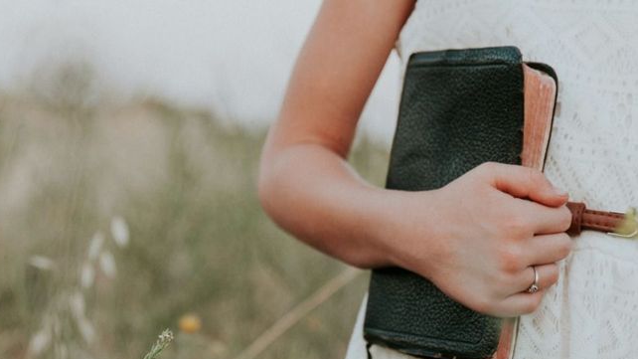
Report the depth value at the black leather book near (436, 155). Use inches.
Looks like 41.5 in.
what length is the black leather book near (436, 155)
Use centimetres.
About 21.2 cm, I think.
